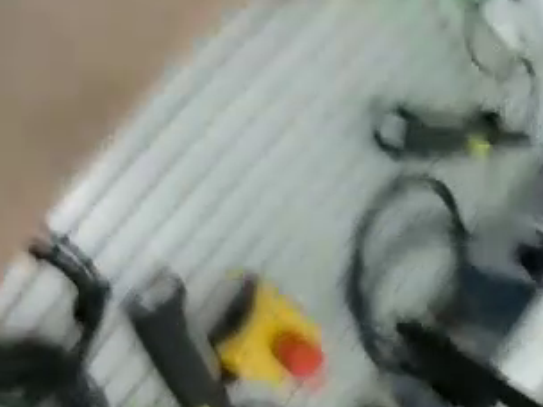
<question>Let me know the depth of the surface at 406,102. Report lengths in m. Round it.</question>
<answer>0.64 metres.</answer>
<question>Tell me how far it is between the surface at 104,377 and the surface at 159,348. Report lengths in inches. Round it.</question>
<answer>2 inches.</answer>
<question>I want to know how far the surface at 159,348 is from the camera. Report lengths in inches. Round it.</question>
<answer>21 inches.</answer>
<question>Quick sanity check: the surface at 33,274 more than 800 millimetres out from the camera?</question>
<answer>No.</answer>
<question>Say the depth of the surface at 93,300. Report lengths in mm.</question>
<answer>511 millimetres.</answer>
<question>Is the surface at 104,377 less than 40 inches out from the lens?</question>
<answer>Yes.</answer>
